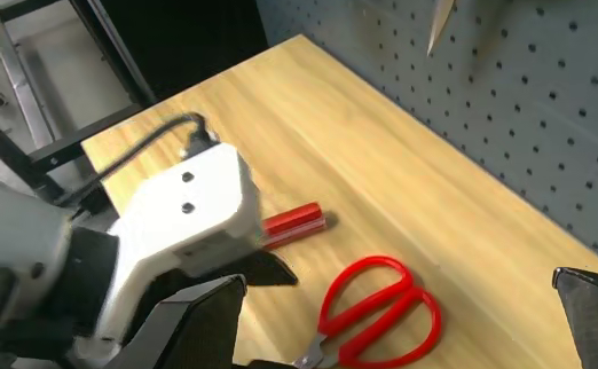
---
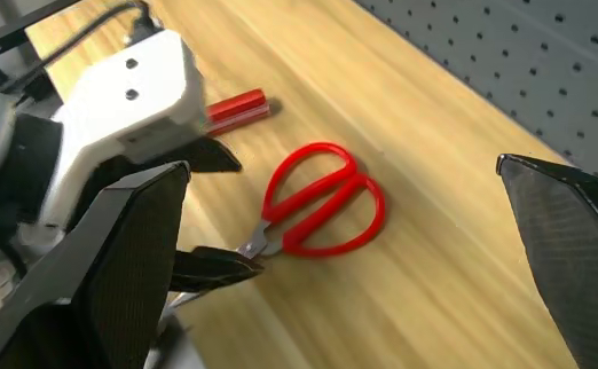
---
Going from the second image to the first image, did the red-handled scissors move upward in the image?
no
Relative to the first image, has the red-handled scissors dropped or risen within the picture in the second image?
risen
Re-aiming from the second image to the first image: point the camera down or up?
up
